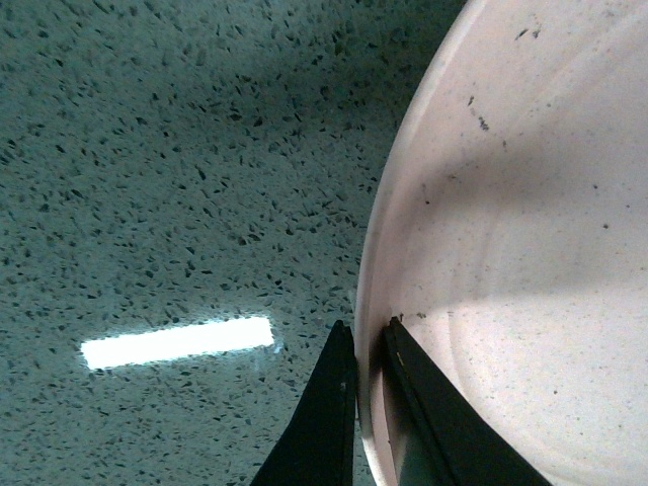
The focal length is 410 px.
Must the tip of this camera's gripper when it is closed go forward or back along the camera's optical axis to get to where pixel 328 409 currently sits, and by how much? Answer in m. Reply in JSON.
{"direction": "back", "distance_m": 0.033}

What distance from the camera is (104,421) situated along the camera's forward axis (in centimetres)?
13.8

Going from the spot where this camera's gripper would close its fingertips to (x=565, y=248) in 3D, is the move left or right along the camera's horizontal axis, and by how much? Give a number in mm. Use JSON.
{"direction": "right", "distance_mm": 56}

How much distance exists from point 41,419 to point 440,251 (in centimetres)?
14.5

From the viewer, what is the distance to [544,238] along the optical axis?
108 mm

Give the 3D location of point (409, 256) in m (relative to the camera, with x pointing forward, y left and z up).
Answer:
(0.103, -0.022, -0.002)

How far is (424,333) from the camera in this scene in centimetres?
11.1

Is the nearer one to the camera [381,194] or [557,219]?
[381,194]

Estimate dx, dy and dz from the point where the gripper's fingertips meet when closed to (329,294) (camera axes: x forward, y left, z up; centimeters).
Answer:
(2.0, 0.7, 0.8)

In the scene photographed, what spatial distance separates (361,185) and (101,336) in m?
0.095

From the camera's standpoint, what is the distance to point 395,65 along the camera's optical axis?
10.2 cm

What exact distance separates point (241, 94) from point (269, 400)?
0.095m

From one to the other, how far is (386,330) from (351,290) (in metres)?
0.031

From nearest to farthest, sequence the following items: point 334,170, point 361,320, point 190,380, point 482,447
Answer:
point 482,447 → point 361,320 → point 334,170 → point 190,380

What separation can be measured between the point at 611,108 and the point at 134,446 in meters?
0.178

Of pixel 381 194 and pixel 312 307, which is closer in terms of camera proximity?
pixel 381 194

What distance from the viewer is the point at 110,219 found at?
0.117 metres

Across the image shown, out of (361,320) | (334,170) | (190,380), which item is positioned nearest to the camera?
(361,320)

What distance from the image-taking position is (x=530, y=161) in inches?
4.02

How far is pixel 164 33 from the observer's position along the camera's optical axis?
0.332 feet

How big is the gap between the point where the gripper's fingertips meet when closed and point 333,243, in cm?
2.8

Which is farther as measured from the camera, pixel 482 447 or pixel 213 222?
pixel 213 222

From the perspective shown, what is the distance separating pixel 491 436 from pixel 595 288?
7.0cm

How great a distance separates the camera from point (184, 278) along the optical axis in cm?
12.2

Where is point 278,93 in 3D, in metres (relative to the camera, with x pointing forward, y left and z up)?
(0.105, 0.012, 0.041)

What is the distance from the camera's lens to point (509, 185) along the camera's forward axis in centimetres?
10.4

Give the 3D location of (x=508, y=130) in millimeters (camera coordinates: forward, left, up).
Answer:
(98, -45, 29)
